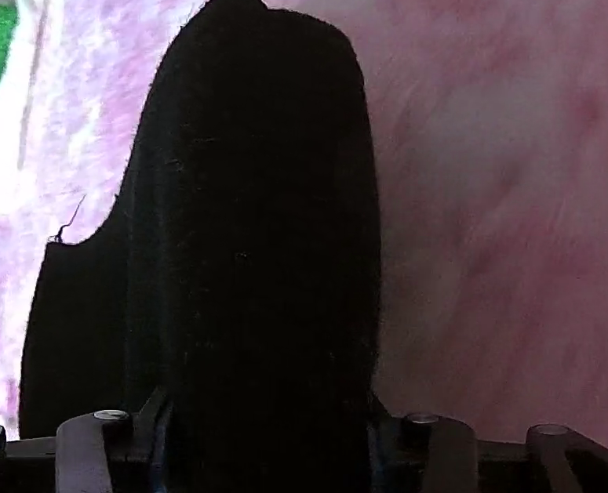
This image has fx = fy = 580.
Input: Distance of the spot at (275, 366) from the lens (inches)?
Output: Approximately 4.1 inches
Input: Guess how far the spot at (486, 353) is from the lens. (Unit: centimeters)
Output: Approximately 21.0 centimeters
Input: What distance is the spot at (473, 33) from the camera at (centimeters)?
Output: Approximately 22.0 centimeters
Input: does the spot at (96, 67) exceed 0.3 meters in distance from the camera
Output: Yes
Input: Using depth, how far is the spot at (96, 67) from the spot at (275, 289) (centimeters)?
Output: Approximately 51.7 centimeters
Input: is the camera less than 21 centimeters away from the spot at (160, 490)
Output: Yes
